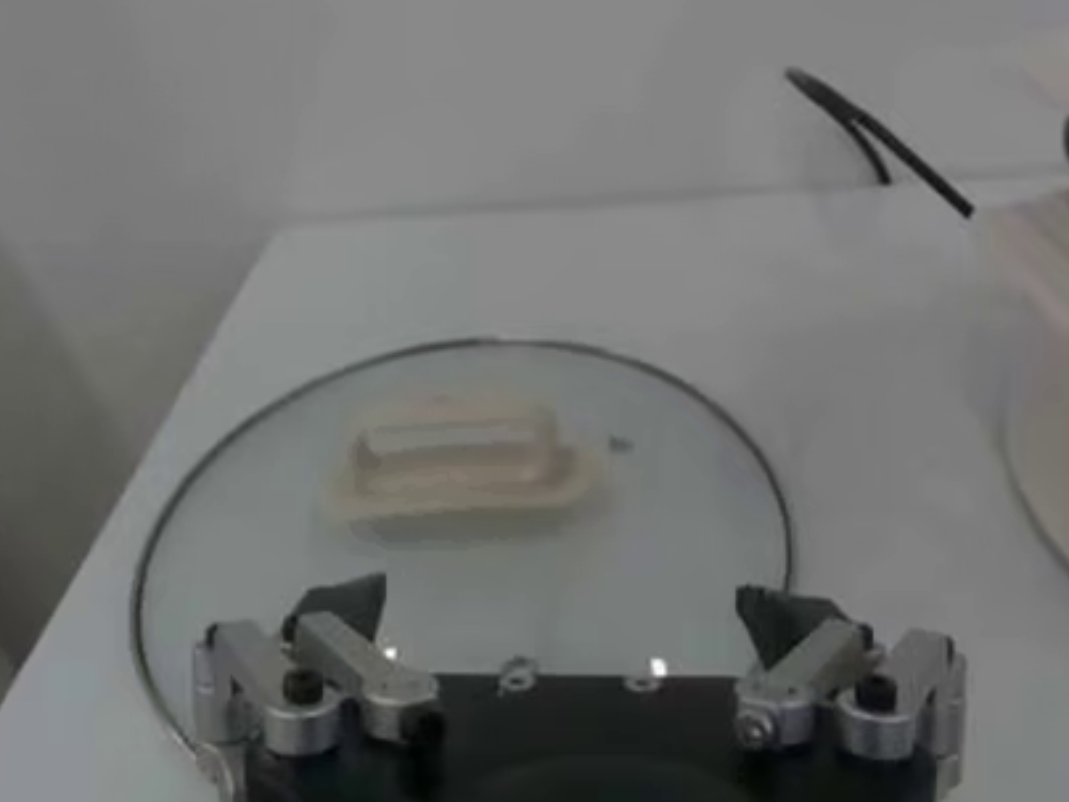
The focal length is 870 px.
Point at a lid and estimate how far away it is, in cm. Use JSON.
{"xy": [586, 580], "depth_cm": 35.5}
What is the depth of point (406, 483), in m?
0.363
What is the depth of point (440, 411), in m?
0.363
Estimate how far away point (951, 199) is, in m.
0.537
